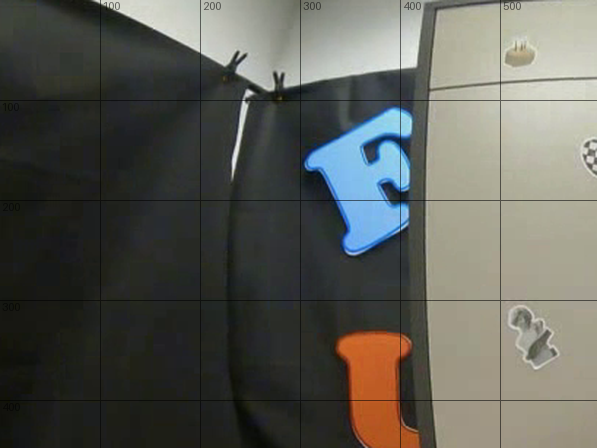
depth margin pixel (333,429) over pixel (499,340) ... 49.6 cm.
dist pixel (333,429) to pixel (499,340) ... 61.8 cm.
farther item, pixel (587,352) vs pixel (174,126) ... Pixel (174,126).
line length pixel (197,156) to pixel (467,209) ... 71.3 cm.
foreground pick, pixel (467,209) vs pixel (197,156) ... Pixel (467,209).
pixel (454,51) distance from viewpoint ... 49.3 cm.
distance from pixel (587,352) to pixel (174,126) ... 90.1 cm.
